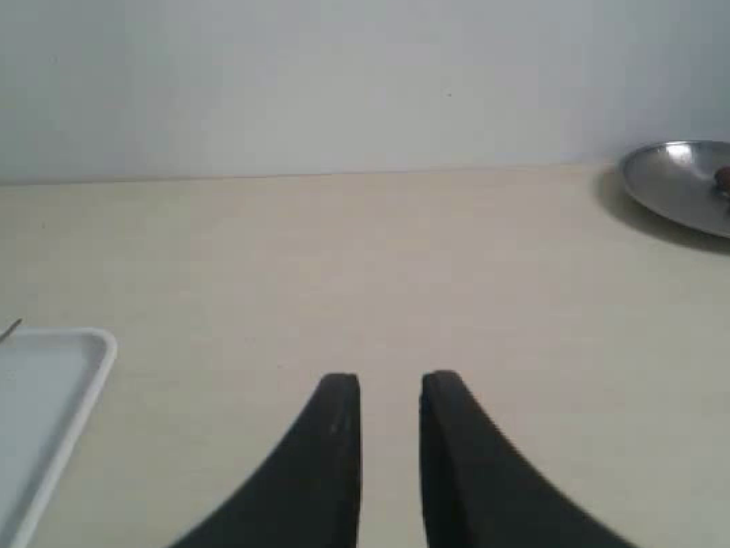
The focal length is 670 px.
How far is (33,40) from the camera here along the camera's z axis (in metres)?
0.617

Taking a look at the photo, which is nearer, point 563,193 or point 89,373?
point 89,373

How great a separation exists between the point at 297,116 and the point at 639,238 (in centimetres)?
34.6

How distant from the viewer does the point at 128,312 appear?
47.0 centimetres

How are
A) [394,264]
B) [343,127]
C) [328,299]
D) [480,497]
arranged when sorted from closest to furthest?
[480,497], [328,299], [394,264], [343,127]

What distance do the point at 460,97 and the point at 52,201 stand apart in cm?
39.9

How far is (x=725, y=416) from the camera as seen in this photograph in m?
0.388

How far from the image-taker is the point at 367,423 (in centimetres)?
38.4

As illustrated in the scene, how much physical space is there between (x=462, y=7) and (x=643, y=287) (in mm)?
309

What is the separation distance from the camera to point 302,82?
653 millimetres

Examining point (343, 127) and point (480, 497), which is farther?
point (343, 127)

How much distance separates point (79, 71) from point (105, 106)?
39 millimetres

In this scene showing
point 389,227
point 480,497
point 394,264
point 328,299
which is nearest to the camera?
point 480,497

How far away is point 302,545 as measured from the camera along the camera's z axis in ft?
0.228

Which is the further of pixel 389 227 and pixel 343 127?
pixel 343 127

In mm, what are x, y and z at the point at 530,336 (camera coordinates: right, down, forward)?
(111, 42, 447)

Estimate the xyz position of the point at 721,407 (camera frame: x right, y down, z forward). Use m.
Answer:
(0.208, 0.077, 0.394)

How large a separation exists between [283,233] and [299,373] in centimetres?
17.7

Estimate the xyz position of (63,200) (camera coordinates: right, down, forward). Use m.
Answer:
(-0.273, -0.067, 0.617)

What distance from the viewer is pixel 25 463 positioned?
0.361m

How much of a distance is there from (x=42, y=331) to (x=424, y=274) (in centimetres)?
26.4

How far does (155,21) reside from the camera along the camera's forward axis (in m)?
0.612

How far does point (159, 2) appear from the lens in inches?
23.70
